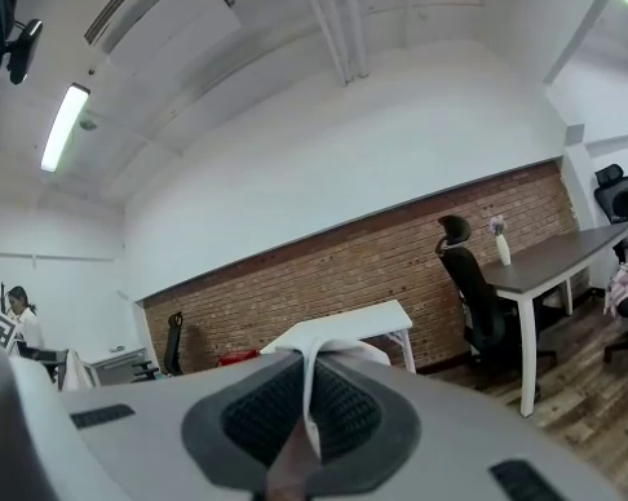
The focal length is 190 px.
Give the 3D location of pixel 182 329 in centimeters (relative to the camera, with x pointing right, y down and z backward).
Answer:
(-173.1, 104.7, -218.3)

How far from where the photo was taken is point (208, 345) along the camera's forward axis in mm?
2035

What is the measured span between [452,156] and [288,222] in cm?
150.8

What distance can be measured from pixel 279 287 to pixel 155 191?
238.6 centimetres

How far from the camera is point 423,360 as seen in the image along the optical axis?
4.628ft

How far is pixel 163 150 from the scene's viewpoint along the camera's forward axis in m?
2.052

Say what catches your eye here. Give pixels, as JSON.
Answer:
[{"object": "fabric", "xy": [323, 346]}]

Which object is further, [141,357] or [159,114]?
[141,357]

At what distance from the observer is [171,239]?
2141mm

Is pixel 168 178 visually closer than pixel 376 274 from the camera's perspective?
No

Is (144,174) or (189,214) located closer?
(189,214)

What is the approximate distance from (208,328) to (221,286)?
0.573m

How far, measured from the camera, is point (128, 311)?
2.318m

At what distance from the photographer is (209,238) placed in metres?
1.944

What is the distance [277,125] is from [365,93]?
0.931m

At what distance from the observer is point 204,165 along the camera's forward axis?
6.756ft

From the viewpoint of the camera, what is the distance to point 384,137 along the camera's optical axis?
59.65 inches

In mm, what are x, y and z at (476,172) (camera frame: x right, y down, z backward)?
(1323, -643, -1285)
